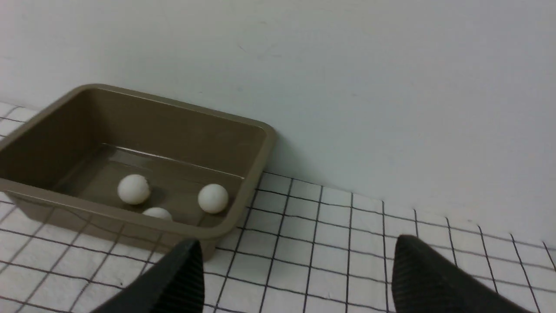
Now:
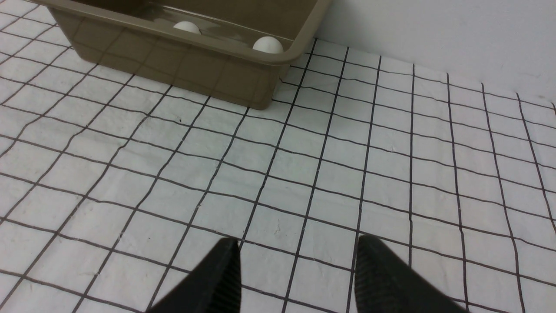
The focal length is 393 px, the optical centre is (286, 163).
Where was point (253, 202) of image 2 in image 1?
out of view
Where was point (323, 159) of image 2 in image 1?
out of view
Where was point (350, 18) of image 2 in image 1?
[290, 155]
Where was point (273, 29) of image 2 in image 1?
[223, 166]
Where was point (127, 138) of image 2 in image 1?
[67, 311]
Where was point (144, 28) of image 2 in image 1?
[84, 208]
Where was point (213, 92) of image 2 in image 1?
[157, 246]
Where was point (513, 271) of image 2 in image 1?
out of view
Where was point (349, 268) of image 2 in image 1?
out of view
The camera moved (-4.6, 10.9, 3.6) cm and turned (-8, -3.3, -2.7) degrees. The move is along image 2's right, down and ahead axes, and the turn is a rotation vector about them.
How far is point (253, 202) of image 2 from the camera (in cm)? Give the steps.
Match in image 1: out of view, so can't triangulate
Depth ≈ 36.1 cm
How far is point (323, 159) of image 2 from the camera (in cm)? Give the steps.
Match in image 1: out of view, so can't triangulate
Depth ≈ 41.3 cm
